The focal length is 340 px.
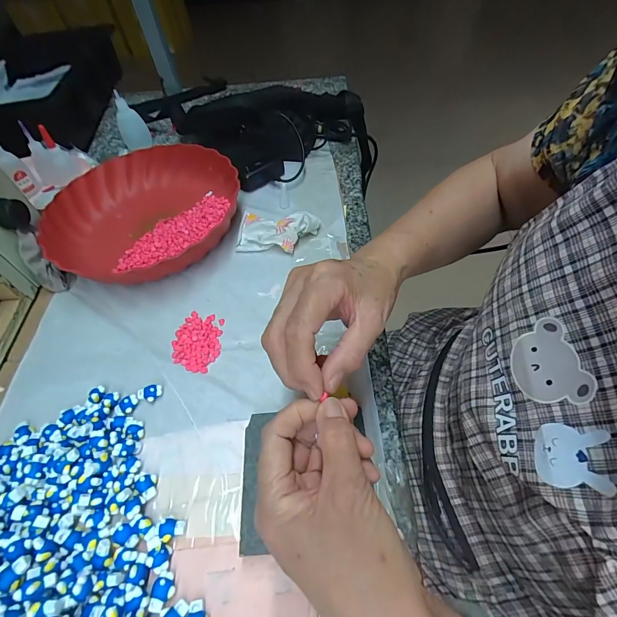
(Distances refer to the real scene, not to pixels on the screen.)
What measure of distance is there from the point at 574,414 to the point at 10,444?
1.405 ft

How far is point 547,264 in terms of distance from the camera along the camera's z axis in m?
0.217

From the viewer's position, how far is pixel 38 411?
1.059 ft

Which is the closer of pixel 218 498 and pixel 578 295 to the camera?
pixel 578 295

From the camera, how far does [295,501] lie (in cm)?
17.3

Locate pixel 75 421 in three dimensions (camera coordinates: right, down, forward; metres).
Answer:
(-0.212, 0.102, 0.311)

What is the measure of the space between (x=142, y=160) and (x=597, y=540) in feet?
2.033

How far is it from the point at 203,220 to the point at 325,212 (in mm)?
164

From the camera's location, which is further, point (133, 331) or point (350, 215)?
point (350, 215)

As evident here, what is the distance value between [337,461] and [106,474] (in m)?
0.212

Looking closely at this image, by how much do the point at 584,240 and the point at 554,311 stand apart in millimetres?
45

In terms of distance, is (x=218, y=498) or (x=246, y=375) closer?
(x=218, y=498)

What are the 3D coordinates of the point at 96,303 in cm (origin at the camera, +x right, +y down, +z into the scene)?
(-24.8, -0.6, 40.0)

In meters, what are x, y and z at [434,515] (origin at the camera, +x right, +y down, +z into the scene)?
(0.112, 0.185, 0.306)

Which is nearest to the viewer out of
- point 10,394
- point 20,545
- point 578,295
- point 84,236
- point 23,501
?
point 578,295

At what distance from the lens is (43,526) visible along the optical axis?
0.255 metres

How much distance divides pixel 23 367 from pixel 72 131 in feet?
1.545

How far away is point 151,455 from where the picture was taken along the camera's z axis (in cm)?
29.4

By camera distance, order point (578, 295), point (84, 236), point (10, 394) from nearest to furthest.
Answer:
point (578, 295) → point (10, 394) → point (84, 236)

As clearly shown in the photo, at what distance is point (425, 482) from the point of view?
1.038 feet

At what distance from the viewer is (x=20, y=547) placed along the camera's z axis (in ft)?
0.783

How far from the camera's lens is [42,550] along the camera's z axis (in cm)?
24.3

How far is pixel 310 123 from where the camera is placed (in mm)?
539
